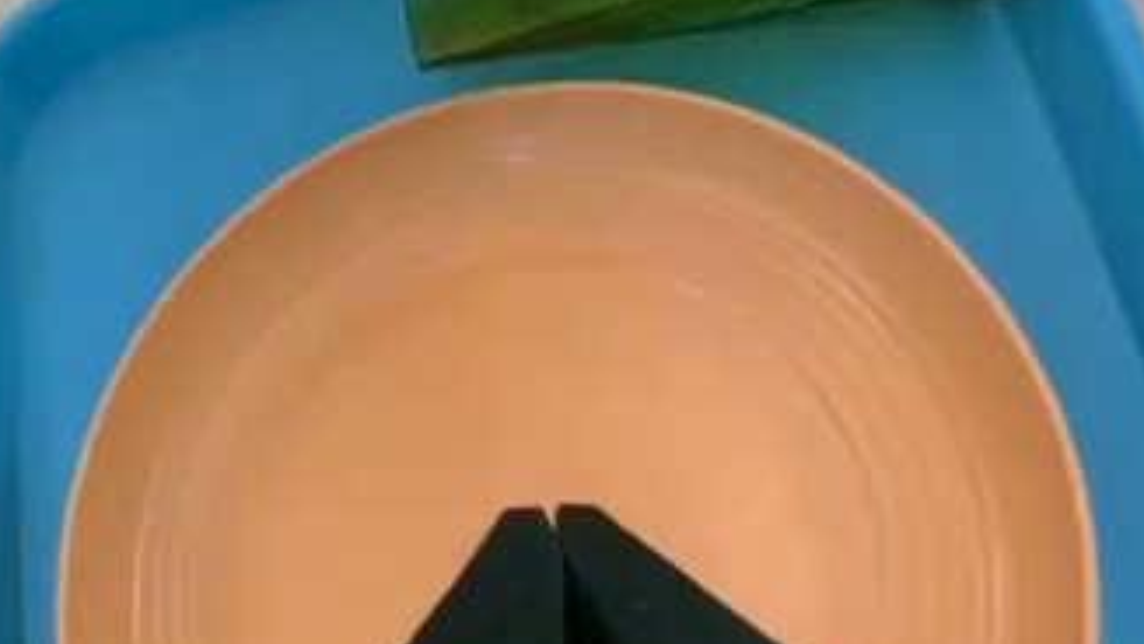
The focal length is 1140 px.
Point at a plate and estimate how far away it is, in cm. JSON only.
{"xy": [578, 295], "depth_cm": 31.9}
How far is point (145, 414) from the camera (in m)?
0.334
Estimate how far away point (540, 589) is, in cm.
8.4
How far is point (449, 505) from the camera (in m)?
0.311
